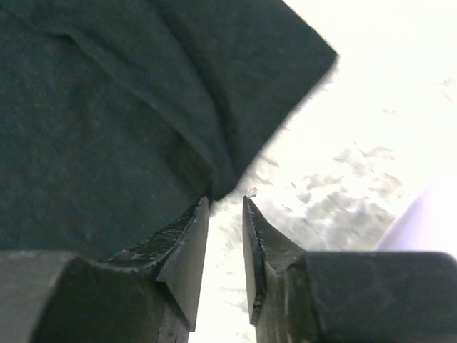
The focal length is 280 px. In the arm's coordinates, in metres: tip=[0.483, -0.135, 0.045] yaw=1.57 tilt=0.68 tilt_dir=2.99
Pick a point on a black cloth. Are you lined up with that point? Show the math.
Black cloth: pixel (140, 105)
Where the gripper would land if it went straight down: (220, 190)
Error right in the image ~ -0.046 m
Error up in the image ~ 0.052 m
Image right, in the arm's axes = (cos(yaw), sin(yaw)) = (cos(1.57), sin(1.57)) = (0.001, 1.000)
Image up, in the arm's axes = (-sin(yaw), cos(yaw)) = (-1.000, 0.001)
Move = error right * image right + error up * image up = -0.046 * (0.001, 1.000) + 0.052 * (-1.000, 0.001) = (-0.052, -0.046) m
Goal = tip + move = (0.483, -0.135) + (-0.052, -0.046) = (0.431, -0.181) m
Length of the move = sqrt((-0.052)**2 + (-0.046)**2) = 0.069 m
Lined up (within 0.02 m)? 0.069 >= 0.02, so no
